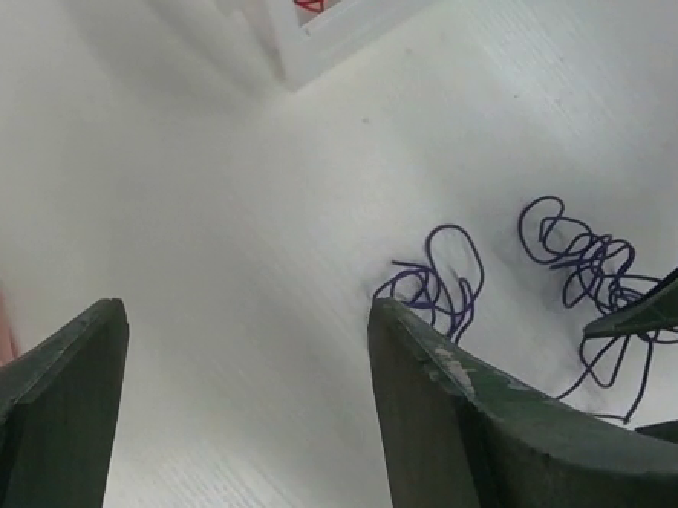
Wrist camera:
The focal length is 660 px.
[request] For this image, determine the depth of point x=559, y=68. (in millimeters) Tell me briefly.
[reply] Approximately 363 mm.
[request] When you look at this photo, can you tell me which of the two, point x=69, y=317 or point x=469, y=424, is positioned farther away from the camera that took it? Answer in a sentence.
[reply] The more distant is point x=69, y=317.
[request] How far into the scene is point x=290, y=13, counting from the camera? (in millimeters) Answer in a sentence.
[reply] It's 265 mm away.
[request] Say which is nearer to the lens: point x=401, y=31 or point x=40, y=48. Answer in a sentence.
[reply] It's point x=40, y=48.
[request] In three-dimensional space, how far apart are point x=559, y=68 and point x=69, y=317? (in millimeters) Answer in a sentence.
[reply] My estimate is 281 mm.
[request] I'd like to know the distance between point x=469, y=424 and point x=40, y=48. (in millimeters) Answer in a sentence.
[reply] They're about 286 mm apart.
[request] How far is point x=365, y=208 from where the picture was taken? (in millimeters) Answer in a sentence.
[reply] I'd estimate 335 mm.
